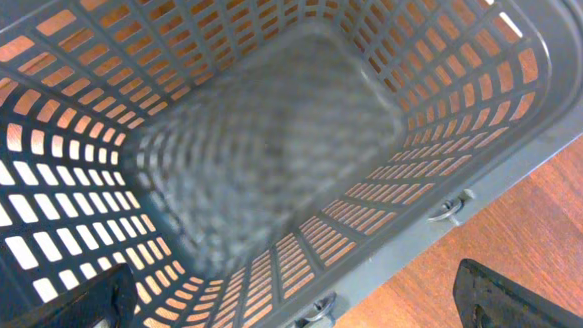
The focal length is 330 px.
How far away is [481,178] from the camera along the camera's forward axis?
19.7 cm

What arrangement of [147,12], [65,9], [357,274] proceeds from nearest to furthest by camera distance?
[357,274] → [65,9] → [147,12]

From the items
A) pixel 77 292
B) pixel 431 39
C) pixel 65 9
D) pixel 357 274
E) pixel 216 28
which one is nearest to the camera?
pixel 77 292

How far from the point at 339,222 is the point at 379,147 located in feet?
0.59

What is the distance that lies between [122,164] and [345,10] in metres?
0.36

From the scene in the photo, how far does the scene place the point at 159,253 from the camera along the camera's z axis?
38.9 cm

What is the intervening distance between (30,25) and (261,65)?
27.3cm

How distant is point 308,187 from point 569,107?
29.8 centimetres

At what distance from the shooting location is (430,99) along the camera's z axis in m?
0.39

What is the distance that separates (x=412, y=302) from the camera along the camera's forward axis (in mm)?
455

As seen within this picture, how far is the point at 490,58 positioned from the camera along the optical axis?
280 millimetres

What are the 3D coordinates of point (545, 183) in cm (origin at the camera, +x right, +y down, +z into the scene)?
(38.9, 3.0, 48.3)

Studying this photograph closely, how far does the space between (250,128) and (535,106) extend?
324 mm

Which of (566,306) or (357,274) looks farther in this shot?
(566,306)

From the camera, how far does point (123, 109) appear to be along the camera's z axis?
1.291 feet

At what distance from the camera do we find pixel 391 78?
0.43 meters

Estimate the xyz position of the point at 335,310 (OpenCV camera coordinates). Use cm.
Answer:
(2.6, 8.6, 18.9)

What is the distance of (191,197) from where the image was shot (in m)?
0.44

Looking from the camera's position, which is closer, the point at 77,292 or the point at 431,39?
the point at 77,292

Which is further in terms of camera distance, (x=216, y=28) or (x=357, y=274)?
(x=216, y=28)

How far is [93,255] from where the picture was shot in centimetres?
29.1

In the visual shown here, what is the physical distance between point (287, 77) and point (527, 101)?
0.30 m

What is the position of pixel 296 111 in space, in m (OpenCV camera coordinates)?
(0.007, -0.074, 0.459)
